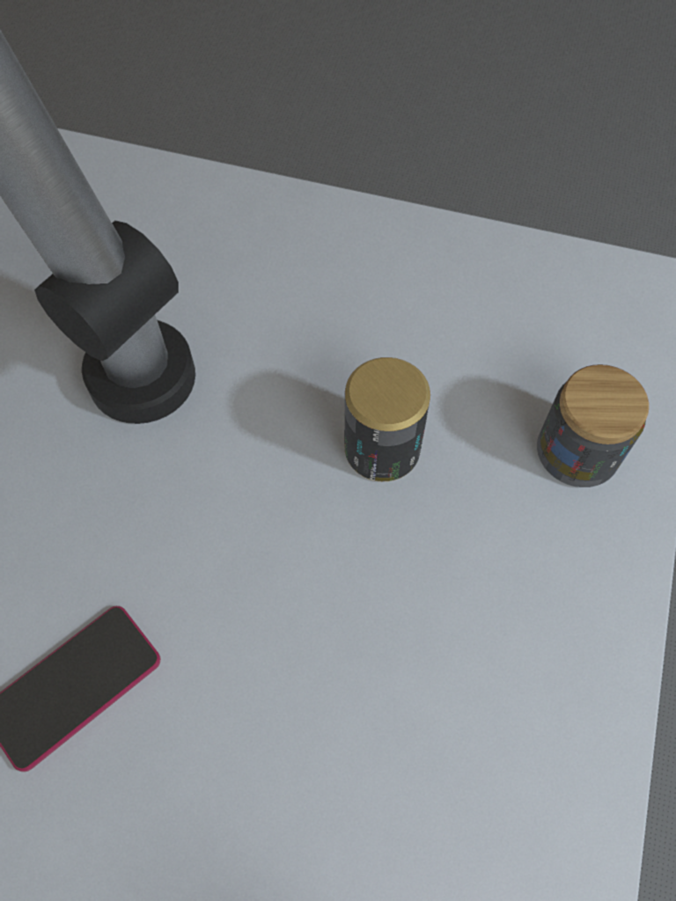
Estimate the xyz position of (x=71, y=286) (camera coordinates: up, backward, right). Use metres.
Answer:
(0.133, -0.683, -0.216)

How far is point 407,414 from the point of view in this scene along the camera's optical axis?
0.713 meters

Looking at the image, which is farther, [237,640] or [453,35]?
[453,35]

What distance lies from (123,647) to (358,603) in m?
0.207

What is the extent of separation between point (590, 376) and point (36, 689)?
0.545m

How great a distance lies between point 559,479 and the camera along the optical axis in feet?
2.618

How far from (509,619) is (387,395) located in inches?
8.88

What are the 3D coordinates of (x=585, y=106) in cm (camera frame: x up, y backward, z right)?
(89.1, -218.8, 64.2)

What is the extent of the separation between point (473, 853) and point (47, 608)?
41.4cm

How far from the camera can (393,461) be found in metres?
0.764

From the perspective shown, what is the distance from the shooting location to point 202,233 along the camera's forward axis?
94.7 centimetres

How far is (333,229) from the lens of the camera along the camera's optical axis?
3.115 feet

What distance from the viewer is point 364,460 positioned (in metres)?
0.772

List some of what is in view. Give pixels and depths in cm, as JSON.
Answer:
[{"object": "can", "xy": [385, 418], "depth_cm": 71.2}]

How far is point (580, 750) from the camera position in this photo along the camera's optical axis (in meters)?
0.694

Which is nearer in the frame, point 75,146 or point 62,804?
point 62,804

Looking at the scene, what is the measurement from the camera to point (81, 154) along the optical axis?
100.3 centimetres

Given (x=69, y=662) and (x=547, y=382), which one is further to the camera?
(x=547, y=382)
